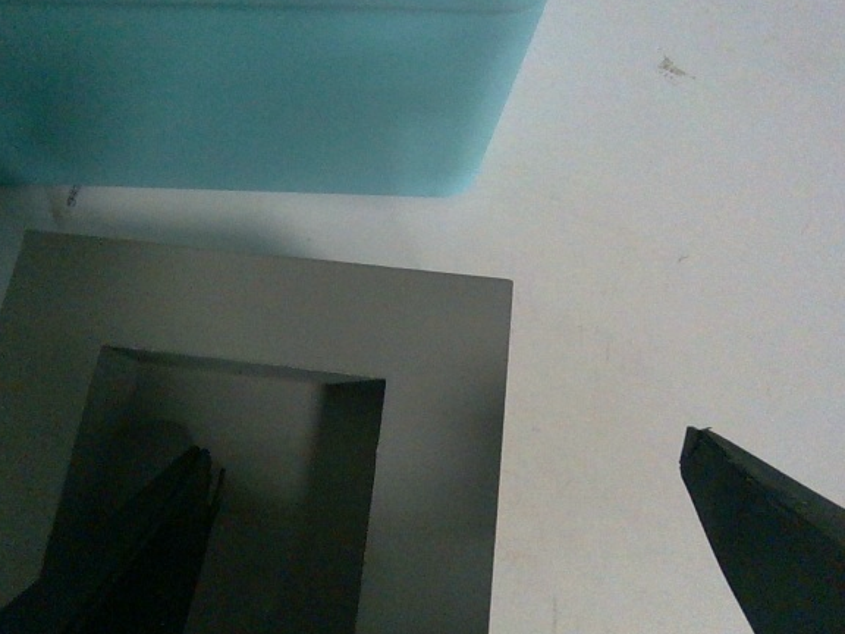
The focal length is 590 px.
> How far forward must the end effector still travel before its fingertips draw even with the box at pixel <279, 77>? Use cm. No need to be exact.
7 cm
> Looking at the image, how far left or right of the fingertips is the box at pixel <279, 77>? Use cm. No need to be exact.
Left: 3 cm
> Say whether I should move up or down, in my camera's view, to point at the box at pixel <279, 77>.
Up
